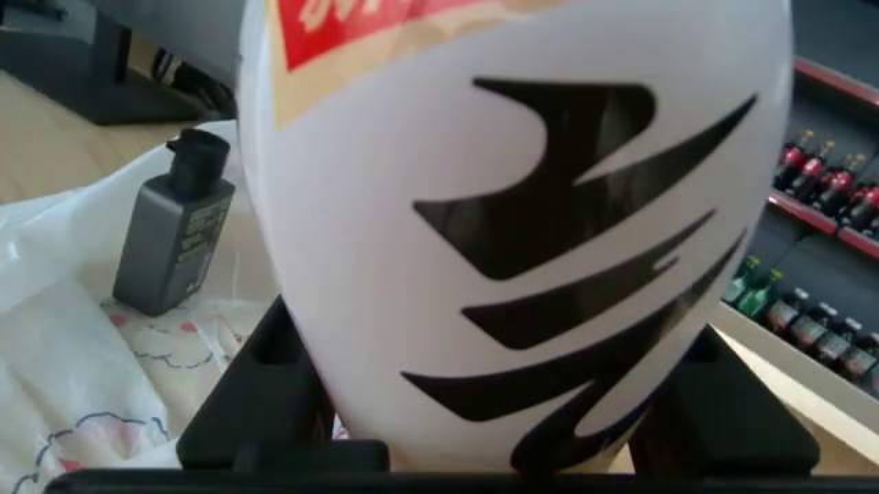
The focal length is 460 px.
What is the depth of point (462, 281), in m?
0.06
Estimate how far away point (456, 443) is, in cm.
7.1
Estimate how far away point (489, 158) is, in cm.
4.8
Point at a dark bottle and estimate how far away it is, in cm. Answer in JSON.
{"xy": [184, 198], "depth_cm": 30.2}
